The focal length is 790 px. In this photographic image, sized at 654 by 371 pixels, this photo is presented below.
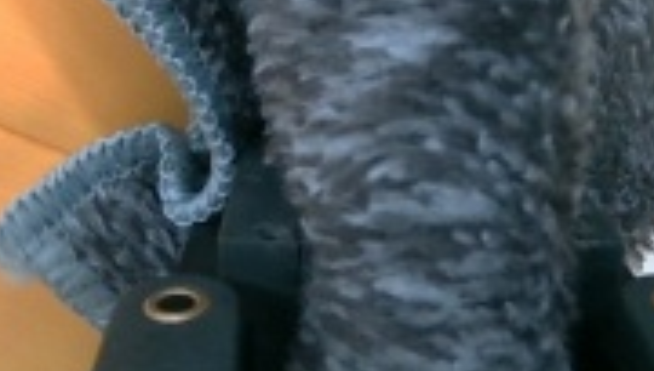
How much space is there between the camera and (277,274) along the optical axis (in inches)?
3.01

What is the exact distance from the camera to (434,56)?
67 millimetres

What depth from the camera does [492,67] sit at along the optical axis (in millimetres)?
67

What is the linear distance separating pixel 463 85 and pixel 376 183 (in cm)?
1.1

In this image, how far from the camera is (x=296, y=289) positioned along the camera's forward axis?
0.252 feet

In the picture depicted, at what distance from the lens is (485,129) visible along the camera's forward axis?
0.068 m

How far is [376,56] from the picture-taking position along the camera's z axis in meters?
0.068

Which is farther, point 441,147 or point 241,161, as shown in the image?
point 241,161

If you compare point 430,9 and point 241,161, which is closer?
point 430,9

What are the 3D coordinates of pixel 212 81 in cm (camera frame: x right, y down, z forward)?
(-1.3, -1.2, 9.1)

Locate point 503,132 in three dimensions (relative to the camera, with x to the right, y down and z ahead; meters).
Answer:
(0.015, -0.005, 0.068)

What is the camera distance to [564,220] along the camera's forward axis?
0.074m

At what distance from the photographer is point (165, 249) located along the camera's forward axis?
106 millimetres

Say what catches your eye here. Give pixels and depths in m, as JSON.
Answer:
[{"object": "bunched grey cloth", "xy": [455, 56], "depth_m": 0.067}]
